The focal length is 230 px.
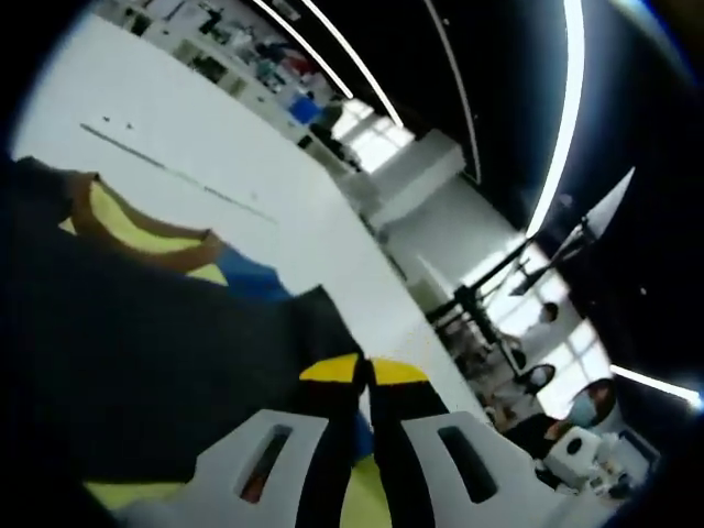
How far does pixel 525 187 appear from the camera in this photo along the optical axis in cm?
305.2

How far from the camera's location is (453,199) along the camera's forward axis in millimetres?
4571

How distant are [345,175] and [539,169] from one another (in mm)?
2745

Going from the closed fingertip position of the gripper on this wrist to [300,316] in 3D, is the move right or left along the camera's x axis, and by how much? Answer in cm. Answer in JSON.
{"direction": "left", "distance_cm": 4.7}

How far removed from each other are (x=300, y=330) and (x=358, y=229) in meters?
0.496

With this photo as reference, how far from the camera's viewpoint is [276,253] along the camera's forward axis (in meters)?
0.235

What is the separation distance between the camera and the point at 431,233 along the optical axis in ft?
14.975

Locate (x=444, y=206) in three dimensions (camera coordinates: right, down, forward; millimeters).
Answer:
(1756, -1097, 4603)

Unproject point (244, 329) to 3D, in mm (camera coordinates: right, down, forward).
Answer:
(-73, 45, 129)

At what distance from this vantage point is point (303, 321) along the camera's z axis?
180 mm

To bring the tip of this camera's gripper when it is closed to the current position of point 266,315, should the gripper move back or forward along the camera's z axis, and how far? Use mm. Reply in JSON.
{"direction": "forward", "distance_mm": 31}

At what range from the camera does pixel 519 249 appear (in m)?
0.670

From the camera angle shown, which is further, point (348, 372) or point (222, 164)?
point (222, 164)

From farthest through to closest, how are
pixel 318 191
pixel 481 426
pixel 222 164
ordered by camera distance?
1. pixel 318 191
2. pixel 222 164
3. pixel 481 426

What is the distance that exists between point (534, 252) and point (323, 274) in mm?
4779

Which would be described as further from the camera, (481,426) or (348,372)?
(348,372)

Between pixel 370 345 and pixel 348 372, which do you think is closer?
pixel 348 372

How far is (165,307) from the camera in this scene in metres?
0.089

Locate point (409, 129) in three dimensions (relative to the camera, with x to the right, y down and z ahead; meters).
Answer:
(1.173, -3.123, 4.950)

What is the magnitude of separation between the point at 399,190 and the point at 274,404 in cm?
402.4

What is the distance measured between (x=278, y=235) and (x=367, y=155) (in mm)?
5254

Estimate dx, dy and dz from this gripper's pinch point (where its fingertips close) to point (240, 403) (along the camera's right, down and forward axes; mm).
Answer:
(-60, 25, -32)

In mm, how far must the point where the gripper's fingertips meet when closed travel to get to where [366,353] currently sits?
130

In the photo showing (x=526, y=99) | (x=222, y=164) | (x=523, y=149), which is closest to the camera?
(x=222, y=164)

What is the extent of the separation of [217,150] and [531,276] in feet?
6.117

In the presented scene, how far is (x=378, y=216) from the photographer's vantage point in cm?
398.2

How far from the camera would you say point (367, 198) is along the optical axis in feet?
8.105
